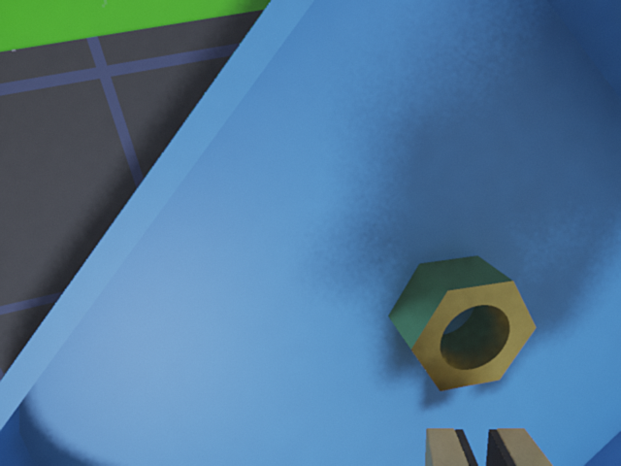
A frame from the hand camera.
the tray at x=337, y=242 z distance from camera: 0.116m
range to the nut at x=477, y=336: 0.128m
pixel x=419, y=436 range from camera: 0.149m
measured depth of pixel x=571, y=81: 0.113m
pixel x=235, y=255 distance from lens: 0.111m
